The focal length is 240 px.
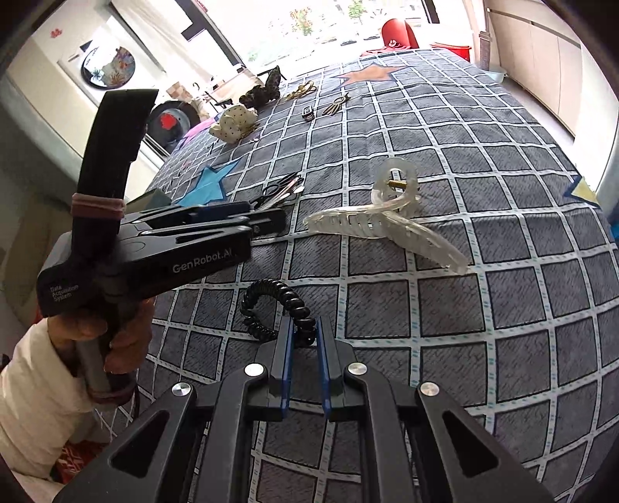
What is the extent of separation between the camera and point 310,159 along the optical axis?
0.229 metres

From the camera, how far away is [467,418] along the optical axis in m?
0.047

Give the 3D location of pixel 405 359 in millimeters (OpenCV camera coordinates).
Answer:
(53, 49, 109)

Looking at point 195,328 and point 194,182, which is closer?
point 195,328

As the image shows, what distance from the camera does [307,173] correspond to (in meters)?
0.218

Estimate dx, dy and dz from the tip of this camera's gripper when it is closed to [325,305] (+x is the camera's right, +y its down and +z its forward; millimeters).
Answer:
(13, -11, 16)

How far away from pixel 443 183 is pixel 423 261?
0.225ft

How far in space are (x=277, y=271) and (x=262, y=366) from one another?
9.9cm

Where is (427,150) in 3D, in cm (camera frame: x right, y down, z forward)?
(10.7, -9.8, 16.8)

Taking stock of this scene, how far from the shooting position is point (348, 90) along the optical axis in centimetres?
29.1

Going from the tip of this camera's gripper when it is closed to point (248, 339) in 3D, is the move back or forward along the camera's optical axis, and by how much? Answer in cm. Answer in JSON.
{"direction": "forward", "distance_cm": 2.7}

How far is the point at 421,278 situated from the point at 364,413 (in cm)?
9.1

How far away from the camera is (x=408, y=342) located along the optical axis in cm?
11.3

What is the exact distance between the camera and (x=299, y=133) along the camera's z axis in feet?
0.859

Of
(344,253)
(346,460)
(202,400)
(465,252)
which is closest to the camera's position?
(202,400)

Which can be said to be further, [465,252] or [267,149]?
[267,149]

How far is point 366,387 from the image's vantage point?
6.8 centimetres

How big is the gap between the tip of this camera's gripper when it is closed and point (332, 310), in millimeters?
23

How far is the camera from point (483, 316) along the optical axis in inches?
3.90

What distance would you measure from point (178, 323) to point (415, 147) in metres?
0.269

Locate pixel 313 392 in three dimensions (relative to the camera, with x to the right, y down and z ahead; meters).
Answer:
(0.006, 0.072, 0.121)

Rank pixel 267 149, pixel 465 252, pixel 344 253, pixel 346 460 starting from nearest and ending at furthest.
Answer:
1. pixel 346 460
2. pixel 465 252
3. pixel 344 253
4. pixel 267 149

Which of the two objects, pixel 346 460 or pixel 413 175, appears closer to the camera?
pixel 346 460

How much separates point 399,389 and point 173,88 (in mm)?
2415

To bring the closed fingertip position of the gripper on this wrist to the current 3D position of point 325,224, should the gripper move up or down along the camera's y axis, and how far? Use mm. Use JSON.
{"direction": "up", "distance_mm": 64}

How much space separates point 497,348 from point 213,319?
0.197 meters

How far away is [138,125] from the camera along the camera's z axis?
7.5cm
